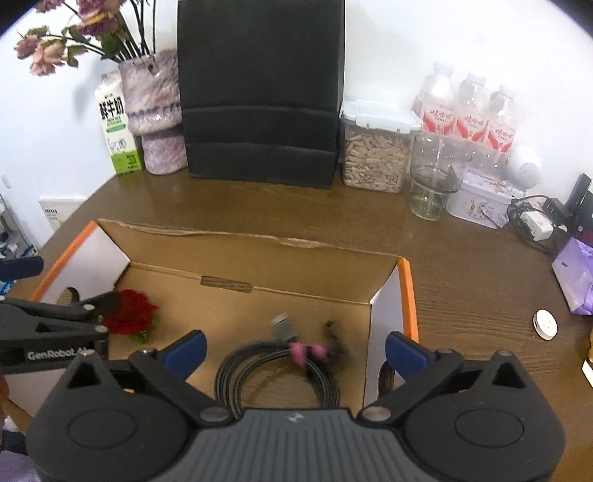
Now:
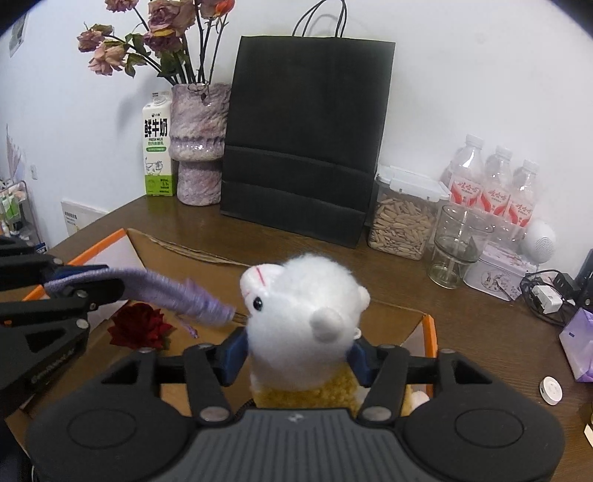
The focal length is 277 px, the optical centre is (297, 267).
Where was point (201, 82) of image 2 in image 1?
[145, 54]
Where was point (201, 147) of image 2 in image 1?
[158, 116]
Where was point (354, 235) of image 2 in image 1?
[326, 176]
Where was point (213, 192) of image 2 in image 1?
[180, 157]
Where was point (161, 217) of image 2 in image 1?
[133, 193]
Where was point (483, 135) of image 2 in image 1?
[453, 61]
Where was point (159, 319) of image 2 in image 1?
[145, 302]
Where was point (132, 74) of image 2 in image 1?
[75, 65]
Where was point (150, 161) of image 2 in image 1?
[112, 141]
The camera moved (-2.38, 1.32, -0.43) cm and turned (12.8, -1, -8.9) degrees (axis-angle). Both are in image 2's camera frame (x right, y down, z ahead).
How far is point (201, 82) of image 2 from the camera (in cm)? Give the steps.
In image 1: (145, 54)
Lens distortion: too large to triangulate
Depth ≈ 38.2 cm
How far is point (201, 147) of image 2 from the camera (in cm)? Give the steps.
In image 1: (158, 116)
Lens distortion: too large to triangulate
Depth ≈ 44.2 cm
